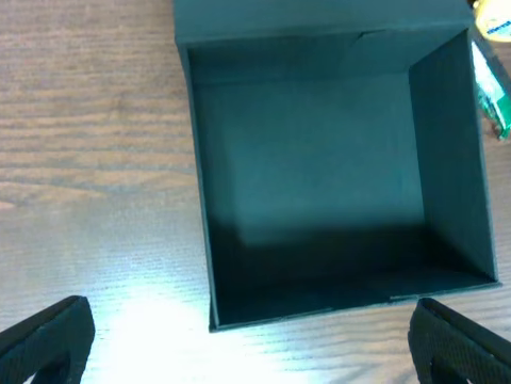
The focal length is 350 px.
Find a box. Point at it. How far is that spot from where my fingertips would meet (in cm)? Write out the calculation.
Where the fingertips would meet: at (244, 315), depth ≈ 9.5 cm
Box: at (342, 161), depth ≈ 30.6 cm
Forward = object depth − fingertip depth = 30.6 − 9.5 = 21.1 cm
Right of the fingertips ≈ 8.4 cm
Down from the fingertips ≈ -6.1 cm
Straight-line distance = √(forward² + right² + down²) = √(21.1² + 8.4² + (-6.1)²) = 23.5 cm
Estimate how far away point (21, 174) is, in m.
0.283
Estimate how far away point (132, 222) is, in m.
0.291
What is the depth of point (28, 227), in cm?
28.4
